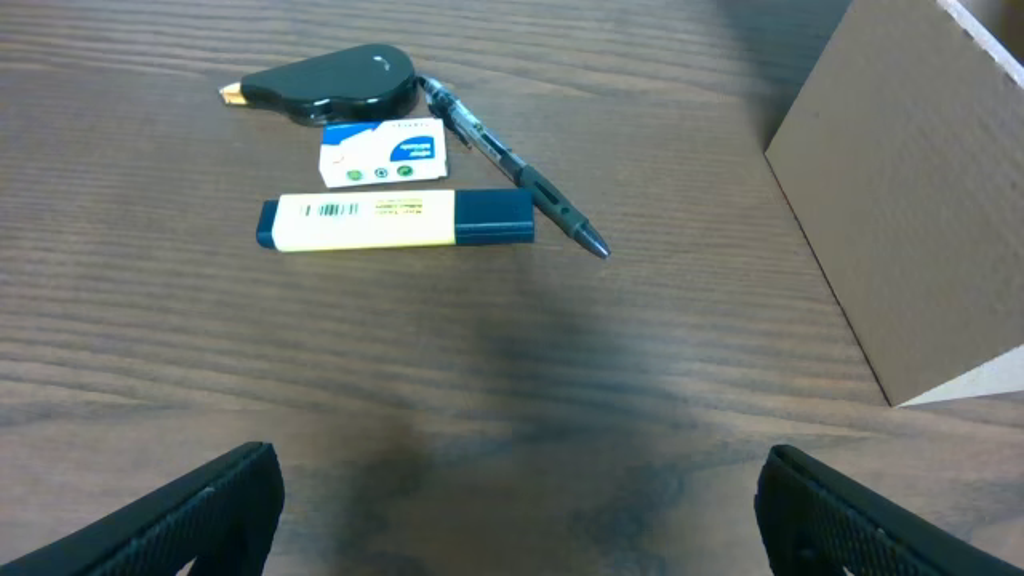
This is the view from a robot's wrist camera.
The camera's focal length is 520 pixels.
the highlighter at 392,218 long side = 4in.
